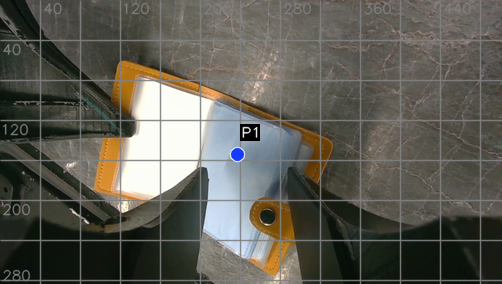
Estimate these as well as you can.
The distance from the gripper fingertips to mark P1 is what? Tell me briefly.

Looks like 2.2 cm.

